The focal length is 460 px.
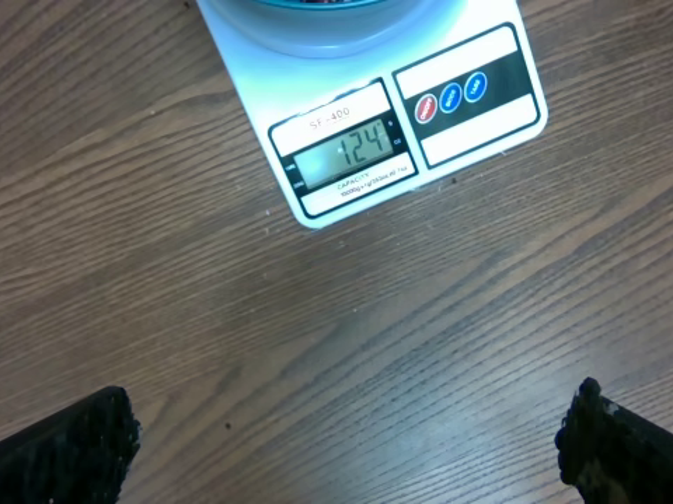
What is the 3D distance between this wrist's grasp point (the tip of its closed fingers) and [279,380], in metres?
0.212

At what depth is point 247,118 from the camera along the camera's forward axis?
270mm

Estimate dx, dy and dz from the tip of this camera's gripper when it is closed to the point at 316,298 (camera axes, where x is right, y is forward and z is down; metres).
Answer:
(-0.016, 0.191, -0.005)

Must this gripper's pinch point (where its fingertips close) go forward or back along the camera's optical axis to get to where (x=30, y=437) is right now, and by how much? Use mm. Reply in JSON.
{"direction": "back", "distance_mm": 23}

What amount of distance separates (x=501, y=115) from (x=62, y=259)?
0.276 meters

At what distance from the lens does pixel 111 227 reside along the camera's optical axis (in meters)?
0.285

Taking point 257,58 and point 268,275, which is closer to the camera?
point 257,58

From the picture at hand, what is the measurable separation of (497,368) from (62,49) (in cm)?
32.6

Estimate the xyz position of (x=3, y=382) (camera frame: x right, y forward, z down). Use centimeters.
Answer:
(-21.8, 30.5, 8.6)

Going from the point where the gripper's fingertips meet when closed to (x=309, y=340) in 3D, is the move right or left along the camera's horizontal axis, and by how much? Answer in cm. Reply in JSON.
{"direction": "left", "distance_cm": 2.1}

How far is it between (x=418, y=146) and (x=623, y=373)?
20.0 centimetres

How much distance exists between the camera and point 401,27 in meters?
0.231

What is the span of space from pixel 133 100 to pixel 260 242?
0.111m

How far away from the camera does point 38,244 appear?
28.9 cm

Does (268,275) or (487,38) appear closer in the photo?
(487,38)

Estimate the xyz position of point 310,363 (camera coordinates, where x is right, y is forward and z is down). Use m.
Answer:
(-0.016, 0.294, 0.072)

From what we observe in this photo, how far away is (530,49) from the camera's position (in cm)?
25.6

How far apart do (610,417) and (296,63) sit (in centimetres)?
21.9

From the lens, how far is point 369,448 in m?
0.302

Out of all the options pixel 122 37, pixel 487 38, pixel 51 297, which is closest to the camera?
pixel 487 38

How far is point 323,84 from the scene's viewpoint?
24.3 centimetres

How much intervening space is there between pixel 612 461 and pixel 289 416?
24.6cm

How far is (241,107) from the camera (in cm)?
26.9

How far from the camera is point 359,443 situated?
302 mm

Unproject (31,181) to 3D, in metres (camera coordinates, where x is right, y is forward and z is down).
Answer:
(-0.184, 0.282, -0.043)

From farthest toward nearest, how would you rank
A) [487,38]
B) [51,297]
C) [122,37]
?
[51,297], [122,37], [487,38]
